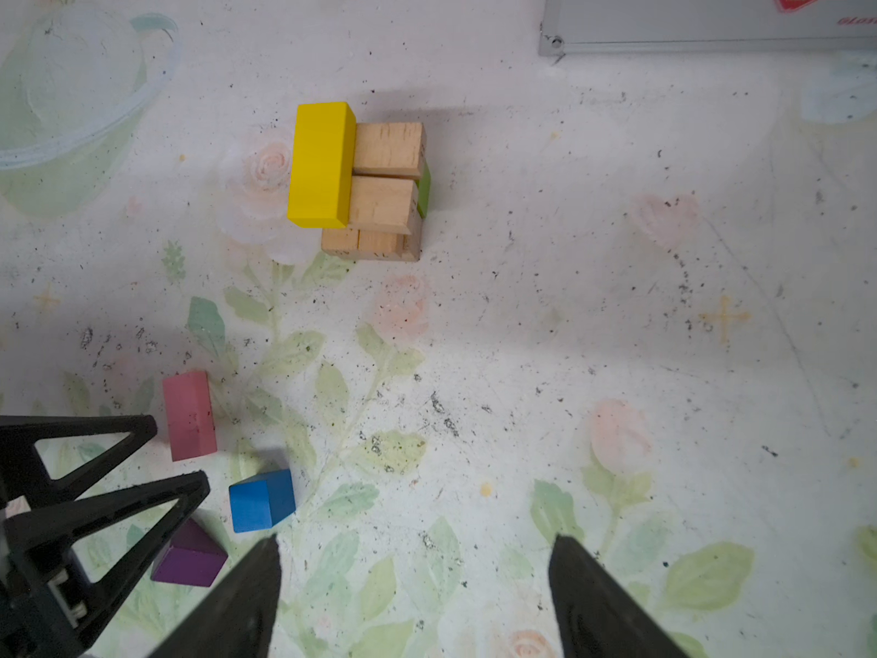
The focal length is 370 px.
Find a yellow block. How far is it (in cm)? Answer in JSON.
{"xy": [325, 126], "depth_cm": 19.7}
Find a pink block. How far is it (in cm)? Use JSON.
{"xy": [186, 389], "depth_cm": 28.3}
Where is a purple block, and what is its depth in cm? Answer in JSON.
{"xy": [190, 563], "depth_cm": 26.7}
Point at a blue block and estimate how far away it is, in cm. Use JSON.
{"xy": [259, 497], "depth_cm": 24.4}
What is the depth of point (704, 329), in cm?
22.0
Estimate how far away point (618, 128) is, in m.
0.24
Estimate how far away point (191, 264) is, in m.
0.30
